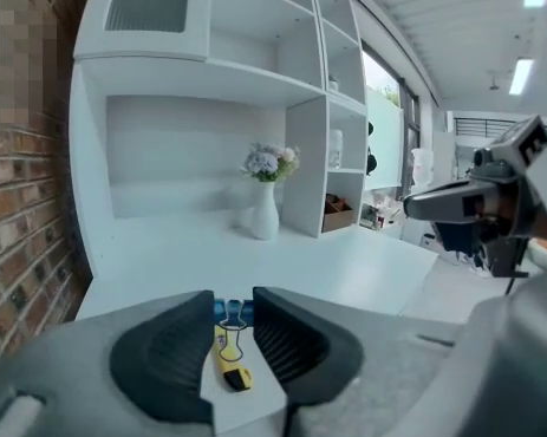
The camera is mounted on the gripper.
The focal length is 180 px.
Looking through the camera, point (303, 74) is about 21.8 in away.
The range from the camera to point (241, 149) is 29.3 in.
When point (115, 115) and point (241, 354) are compared by distance to the camera, the closer is point (241, 354).
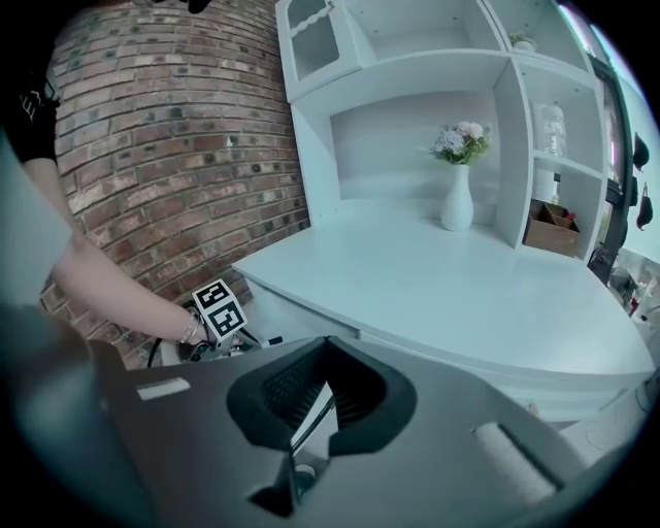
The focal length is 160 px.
Looking through the camera, point (372, 201) is about 26.5 in away.
The range from the camera to point (403, 128) is 20.2 in.
When point (436, 207) and point (306, 250) are compared by distance to the camera, the closer is point (306, 250).
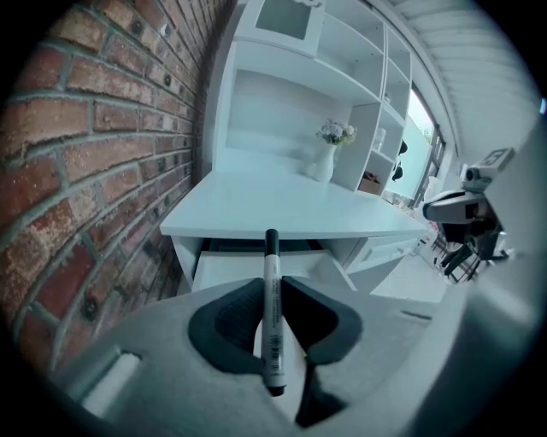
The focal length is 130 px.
Looking through the camera, the drawer at pixel (226, 266) is about 11.0 in away.
The range from the camera to point (238, 122) is 24.2 in.
When the black cap at pixel (272, 243) and point (300, 184) are compared by distance to the camera, the closer is the black cap at pixel (272, 243).
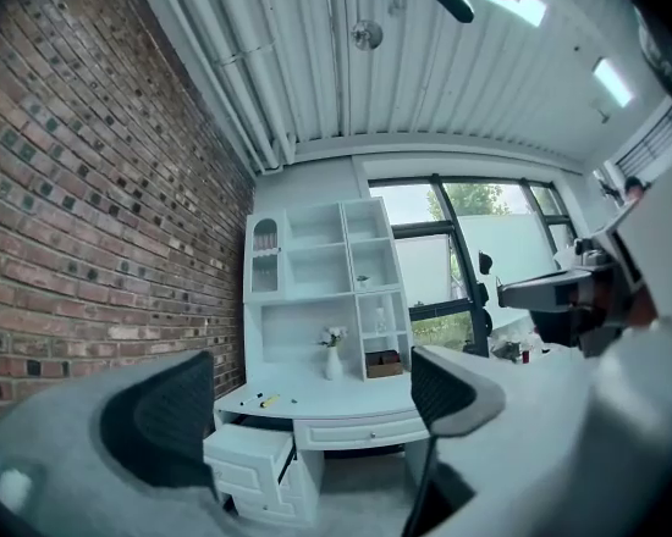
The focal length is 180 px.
Looking through the camera, the marker at pixel (252, 399) is about 28.1 in away.
The range from the camera to point (192, 247) is 31.3 in.
When point (203, 278) and point (438, 309) are compared by distance to the camera, the closer is point (203, 278).
